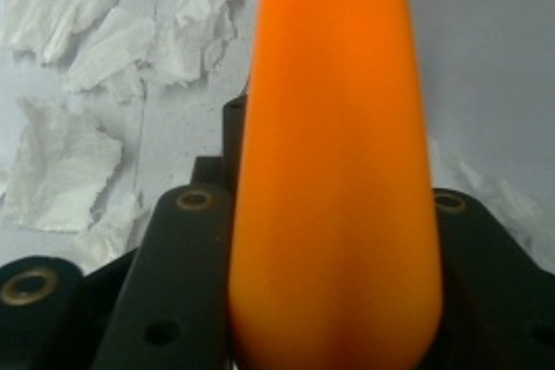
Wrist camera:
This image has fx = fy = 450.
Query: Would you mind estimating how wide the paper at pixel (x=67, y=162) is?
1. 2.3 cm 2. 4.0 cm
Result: 2.
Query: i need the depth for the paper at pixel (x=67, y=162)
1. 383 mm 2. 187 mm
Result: 2.
